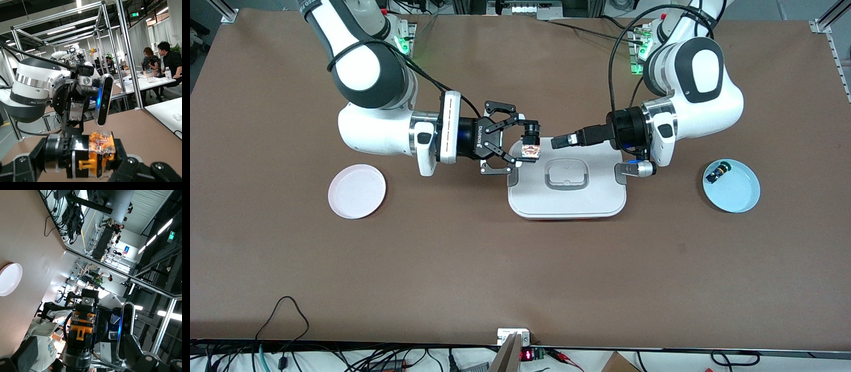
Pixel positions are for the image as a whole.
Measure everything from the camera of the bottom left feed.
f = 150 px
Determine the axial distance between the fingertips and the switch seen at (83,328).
11.2 cm
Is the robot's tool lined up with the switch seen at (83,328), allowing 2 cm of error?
No
